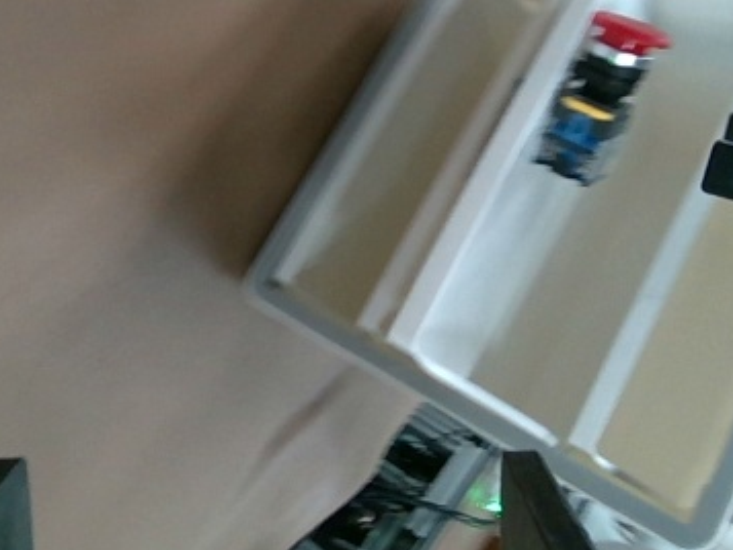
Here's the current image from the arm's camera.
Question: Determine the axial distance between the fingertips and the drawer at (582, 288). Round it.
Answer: 11 in

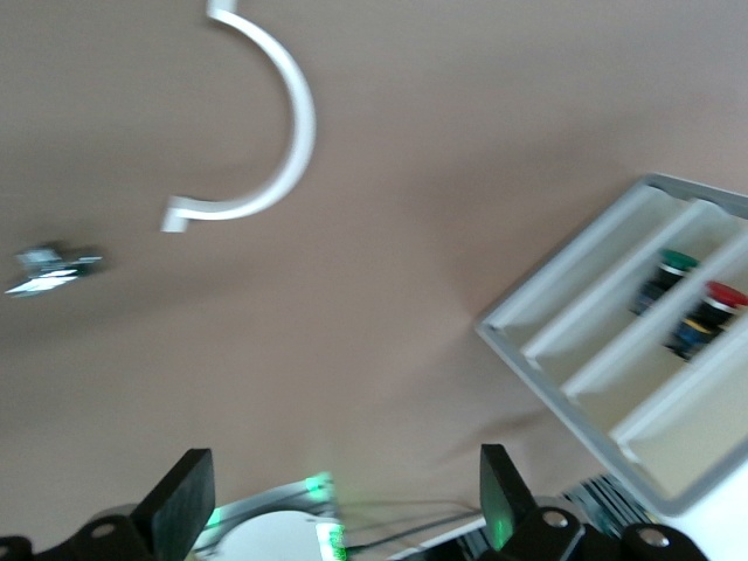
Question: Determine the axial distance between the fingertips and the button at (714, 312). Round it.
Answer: 10 in

